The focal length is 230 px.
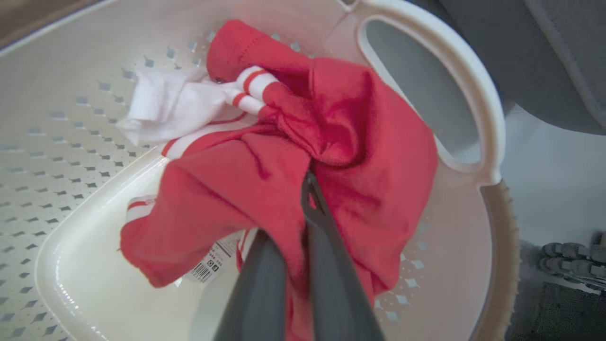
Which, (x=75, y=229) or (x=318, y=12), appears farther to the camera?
(x=75, y=229)

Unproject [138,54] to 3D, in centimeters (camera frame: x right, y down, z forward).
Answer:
(-9.0, -6.0, 12.2)

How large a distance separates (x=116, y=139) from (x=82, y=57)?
0.083 metres

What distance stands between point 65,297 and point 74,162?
0.395 ft

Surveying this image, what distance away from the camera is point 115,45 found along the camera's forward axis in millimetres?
110

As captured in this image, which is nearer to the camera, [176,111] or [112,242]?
[176,111]

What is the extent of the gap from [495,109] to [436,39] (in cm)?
3.8

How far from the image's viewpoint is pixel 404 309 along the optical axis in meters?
0.138

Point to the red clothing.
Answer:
[359, 141]

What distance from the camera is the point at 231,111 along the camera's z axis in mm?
138

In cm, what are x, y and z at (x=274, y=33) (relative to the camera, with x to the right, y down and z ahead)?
(-1.7, -7.9, 13.8)

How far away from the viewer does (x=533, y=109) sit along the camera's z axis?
0.266 m

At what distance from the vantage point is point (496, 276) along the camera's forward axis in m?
0.110

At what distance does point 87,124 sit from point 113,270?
13.5 cm

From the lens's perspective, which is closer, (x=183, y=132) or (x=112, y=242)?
(x=183, y=132)

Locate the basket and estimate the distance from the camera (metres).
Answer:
[71,264], 0.185 metres

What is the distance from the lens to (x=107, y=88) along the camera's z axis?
0.419ft

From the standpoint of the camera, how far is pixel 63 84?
0.353ft

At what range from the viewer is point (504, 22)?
0.740ft
